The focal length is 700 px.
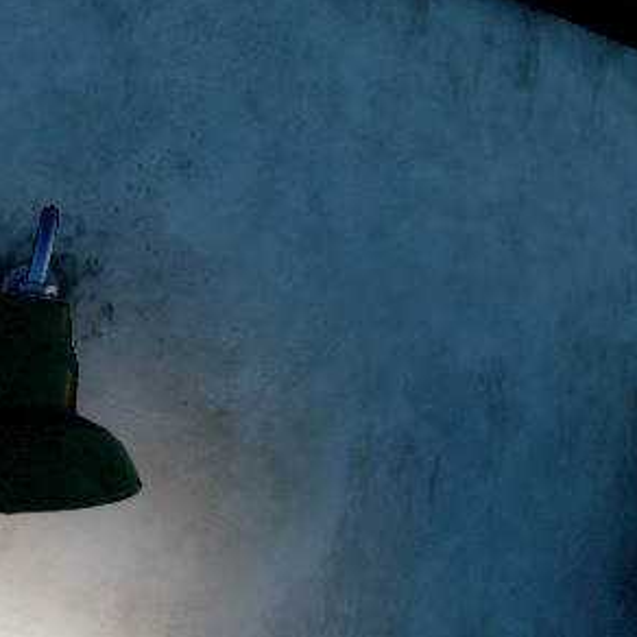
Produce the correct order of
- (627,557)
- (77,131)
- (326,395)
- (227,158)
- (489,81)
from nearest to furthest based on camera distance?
1. (77,131)
2. (227,158)
3. (326,395)
4. (489,81)
5. (627,557)

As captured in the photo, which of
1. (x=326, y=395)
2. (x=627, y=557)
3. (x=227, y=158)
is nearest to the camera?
(x=227, y=158)

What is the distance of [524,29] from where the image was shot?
7.22ft

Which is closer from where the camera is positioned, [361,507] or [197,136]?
[197,136]

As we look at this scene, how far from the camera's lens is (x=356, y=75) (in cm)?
197

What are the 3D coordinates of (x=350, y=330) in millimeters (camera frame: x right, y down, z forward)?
(95, 20, 1989)

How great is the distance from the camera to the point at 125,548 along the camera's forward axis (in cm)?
179

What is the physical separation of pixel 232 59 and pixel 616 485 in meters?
1.83

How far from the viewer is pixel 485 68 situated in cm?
214

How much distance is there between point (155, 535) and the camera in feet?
5.96

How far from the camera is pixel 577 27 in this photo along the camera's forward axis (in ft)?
7.50

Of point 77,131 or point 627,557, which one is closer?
point 77,131

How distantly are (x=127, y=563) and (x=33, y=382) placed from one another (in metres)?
0.81

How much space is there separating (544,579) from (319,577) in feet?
2.47

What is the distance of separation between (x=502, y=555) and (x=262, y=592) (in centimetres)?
74

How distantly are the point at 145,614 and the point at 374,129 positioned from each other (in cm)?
136

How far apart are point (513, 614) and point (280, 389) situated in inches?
39.8

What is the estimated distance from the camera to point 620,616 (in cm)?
238

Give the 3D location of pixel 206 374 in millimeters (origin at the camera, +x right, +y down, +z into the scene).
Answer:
(-276, 123, 1844)

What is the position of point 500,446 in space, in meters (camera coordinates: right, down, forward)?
(0.56, 0.37, 2.19)

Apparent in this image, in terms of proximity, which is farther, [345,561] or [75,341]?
[345,561]

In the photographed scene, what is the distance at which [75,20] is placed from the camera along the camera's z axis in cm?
169

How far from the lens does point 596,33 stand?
2321 millimetres
